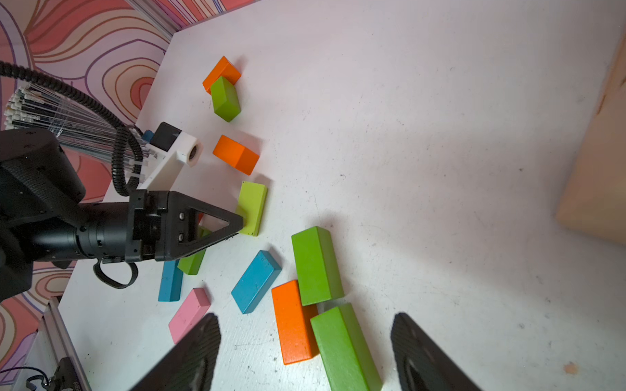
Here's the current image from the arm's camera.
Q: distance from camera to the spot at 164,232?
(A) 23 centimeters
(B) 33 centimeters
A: A
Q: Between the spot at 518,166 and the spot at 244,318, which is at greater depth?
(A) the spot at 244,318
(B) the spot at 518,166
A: A
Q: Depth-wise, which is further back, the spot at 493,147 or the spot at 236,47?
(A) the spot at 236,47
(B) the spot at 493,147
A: A
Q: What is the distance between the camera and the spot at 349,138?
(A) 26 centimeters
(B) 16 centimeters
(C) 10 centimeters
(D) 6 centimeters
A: A
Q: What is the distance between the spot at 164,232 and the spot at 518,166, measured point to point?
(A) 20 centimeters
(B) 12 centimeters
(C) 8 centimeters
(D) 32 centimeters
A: D
